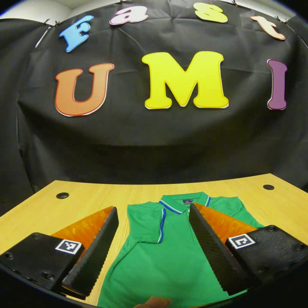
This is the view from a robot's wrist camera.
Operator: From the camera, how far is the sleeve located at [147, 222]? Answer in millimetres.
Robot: Roughly 332 millimetres from the viewpoint.
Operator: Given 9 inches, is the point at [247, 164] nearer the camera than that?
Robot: no
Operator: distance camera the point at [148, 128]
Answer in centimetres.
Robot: Roughly 52.8 centimetres.
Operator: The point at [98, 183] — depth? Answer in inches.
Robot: Its depth is about 22.7 inches.
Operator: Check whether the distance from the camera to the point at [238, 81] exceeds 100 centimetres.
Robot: no
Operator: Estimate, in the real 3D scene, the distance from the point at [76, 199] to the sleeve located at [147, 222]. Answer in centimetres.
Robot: Somewhere around 29.2 centimetres.
